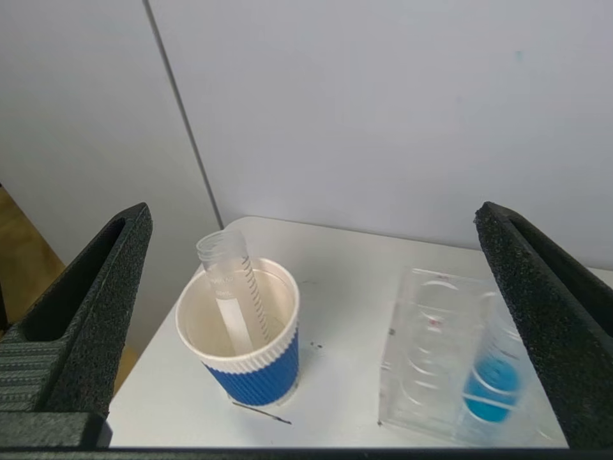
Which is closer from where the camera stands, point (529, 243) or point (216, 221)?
point (529, 243)

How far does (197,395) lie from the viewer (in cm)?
32.3

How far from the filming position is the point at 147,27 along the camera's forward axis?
0.350 meters

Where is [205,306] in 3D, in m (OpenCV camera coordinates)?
(-0.071, 0.054, 0.285)

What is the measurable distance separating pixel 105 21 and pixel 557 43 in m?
0.359

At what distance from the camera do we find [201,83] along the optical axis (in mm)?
374

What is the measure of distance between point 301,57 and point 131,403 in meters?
0.307

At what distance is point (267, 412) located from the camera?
0.309m

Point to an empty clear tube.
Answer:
[234,287]

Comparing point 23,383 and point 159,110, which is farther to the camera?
point 159,110

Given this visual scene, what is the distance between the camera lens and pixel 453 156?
0.344m

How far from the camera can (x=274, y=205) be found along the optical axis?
457 mm

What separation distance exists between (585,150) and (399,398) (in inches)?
8.84

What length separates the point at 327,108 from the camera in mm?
349

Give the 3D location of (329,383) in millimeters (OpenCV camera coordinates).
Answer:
(17, 119, 321)

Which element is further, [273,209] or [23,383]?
[273,209]

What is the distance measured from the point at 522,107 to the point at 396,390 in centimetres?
22.2

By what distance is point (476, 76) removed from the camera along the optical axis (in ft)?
0.960
